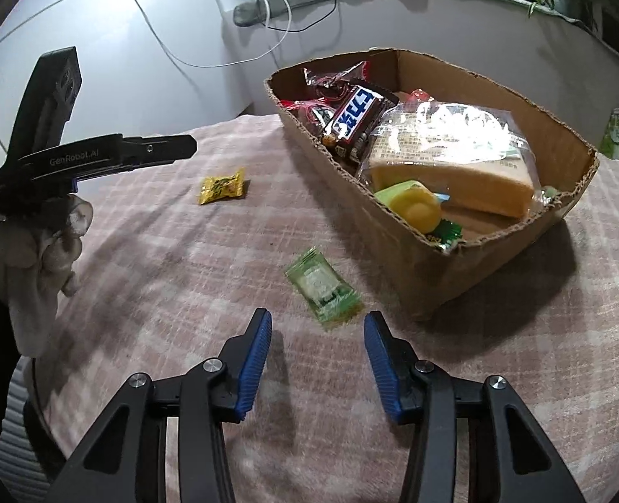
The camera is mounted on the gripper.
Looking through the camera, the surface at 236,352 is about 0.09 metres away.
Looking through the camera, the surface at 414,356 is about 0.08 metres away.
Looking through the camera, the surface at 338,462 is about 0.09 metres away.
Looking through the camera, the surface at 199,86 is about 0.49 metres away.
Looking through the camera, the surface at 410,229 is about 0.07 metres away.
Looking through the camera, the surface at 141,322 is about 0.15 metres away.
